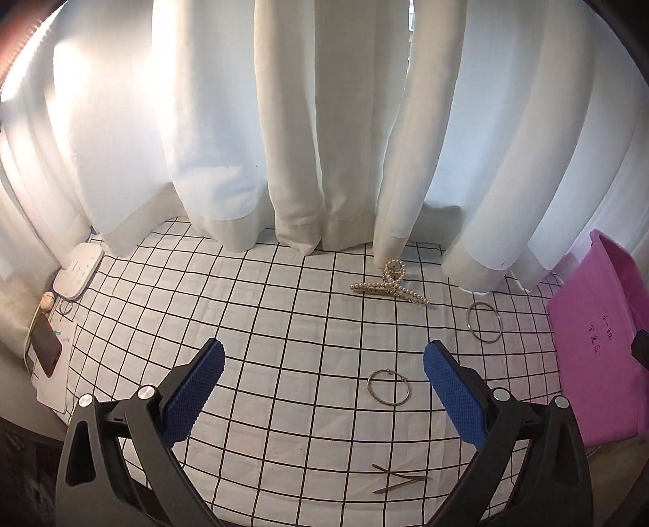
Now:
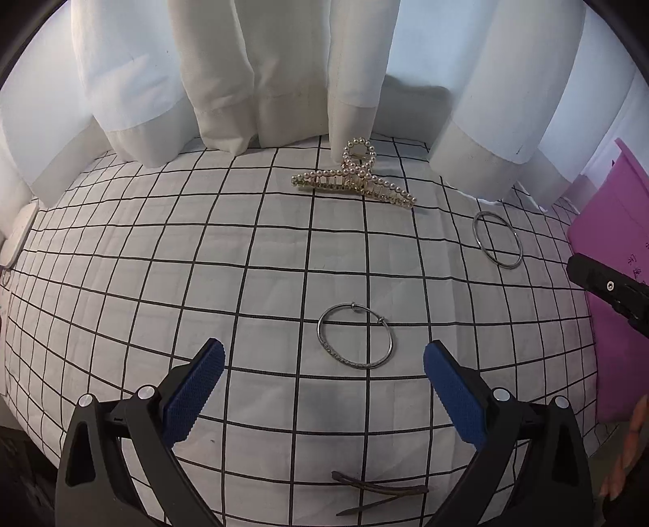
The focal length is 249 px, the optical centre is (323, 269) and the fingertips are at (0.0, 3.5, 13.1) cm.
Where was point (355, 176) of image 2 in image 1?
[391, 287]
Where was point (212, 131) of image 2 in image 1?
[288, 236]
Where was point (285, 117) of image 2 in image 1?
[344, 232]
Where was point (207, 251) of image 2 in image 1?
[295, 332]
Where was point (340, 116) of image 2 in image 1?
[384, 240]
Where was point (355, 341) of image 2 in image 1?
[387, 390]
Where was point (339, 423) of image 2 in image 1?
[377, 436]
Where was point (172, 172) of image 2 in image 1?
[254, 262]
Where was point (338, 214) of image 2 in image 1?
[379, 311]
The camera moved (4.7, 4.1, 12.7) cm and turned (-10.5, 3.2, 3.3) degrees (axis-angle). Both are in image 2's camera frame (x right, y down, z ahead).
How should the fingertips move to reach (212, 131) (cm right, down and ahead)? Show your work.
Same point in image 1: (288, 236)
Lens distortion: too large to triangulate
Estimated depth ≈ 22.7 cm
Right of the camera ≈ -12.4 cm
Down from the camera ≈ -15.4 cm
From the fingertips = (right, down, depth) − fingertips = (-12.4, -15.4, 22.7) − (0.0, 3.5, 13.1) = (-12.4, -18.9, 9.6) cm
Would closing now pinch that exact spot? no
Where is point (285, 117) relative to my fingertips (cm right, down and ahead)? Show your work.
Same point in image 1: (344, 232)
Lens distortion: too large to triangulate
Estimated depth ≈ 22.9 cm
Right of the camera ≈ -4.1 cm
Down from the camera ≈ -16.3 cm
From the fingertips = (right, down, depth) − fingertips = (-4.1, -16.3, 22.9) − (0.0, 3.5, 13.1) = (-4.1, -19.8, 9.8) cm
Would closing now pinch that exact spot? no
